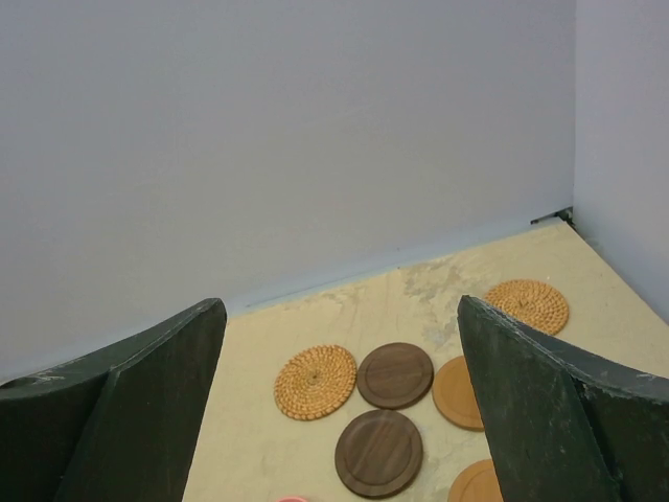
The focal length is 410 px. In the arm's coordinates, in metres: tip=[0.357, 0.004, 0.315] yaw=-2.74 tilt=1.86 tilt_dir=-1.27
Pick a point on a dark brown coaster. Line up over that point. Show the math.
Dark brown coaster: pixel (395, 375)
Spot straight below the gripper: below the picture
Gap right in the picture ≈ -0.031 m
Gap up in the picture ≈ 0.208 m
Picture right, in the arm's axes = (cos(yaw), sin(yaw)) = (cos(-2.74), sin(-2.74)) = (-0.920, -0.391)
Picture up, in the arm's axes = (-sin(yaw), cos(yaw)) = (0.391, -0.920)
Move = gap right × picture right + gap up × picture up = -0.031 × (-0.920, -0.391) + 0.208 × (0.391, -0.920) = (0.110, -0.179) m
Target = tip + move = (0.357, 0.004) + (0.110, -0.179) = (0.467, -0.175) m
Length of the move = √(0.110² + (-0.179)²) = 0.210 m
Already lined up (within 0.02 m)? 0.210 ≥ 0.02, so no
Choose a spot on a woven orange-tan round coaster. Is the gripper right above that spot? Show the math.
Woven orange-tan round coaster: pixel (315, 382)
Spot straight below the gripper: below the picture
Gap right in the picture ≈ -0.130 m
Gap up in the picture ≈ 0.225 m
Picture right, in the arm's axes = (cos(yaw), sin(yaw)) = (cos(-2.74), sin(-2.74)) = (-0.920, -0.391)
Picture up, in the arm's axes = (-sin(yaw), cos(yaw)) = (0.391, -0.920)
Move = gap right × picture right + gap up × picture up = -0.130 × (-0.920, -0.391) + 0.225 × (0.391, -0.920) = (0.208, -0.156) m
Target = tip + move = (0.357, 0.004) + (0.208, -0.156) = (0.565, -0.152) m
Length of the move = √(0.208² + (-0.156)²) = 0.260 m
Lined up (within 0.02 m)? 0.260 ≥ 0.02, so no
